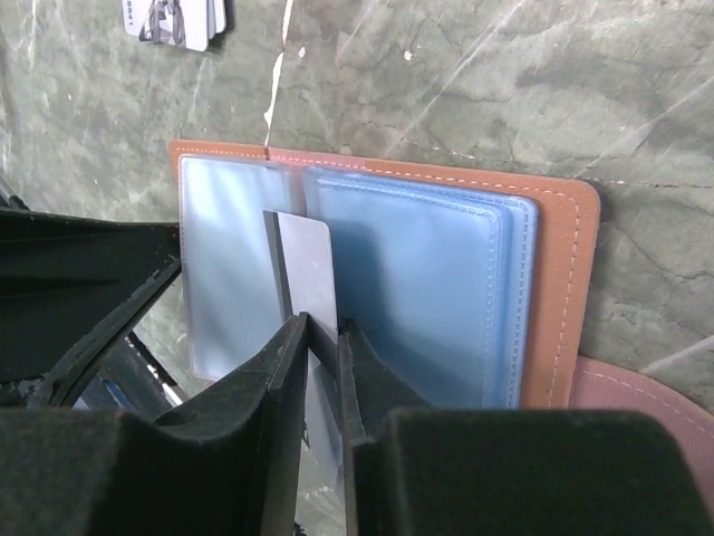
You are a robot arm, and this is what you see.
For the card holder seen at (432, 242), what's the left/right correction for the gripper in cm?
right 2.8 centimetres
Estimate depth: the card holder seen at (432, 242). Give it in cm.
11.9 centimetres
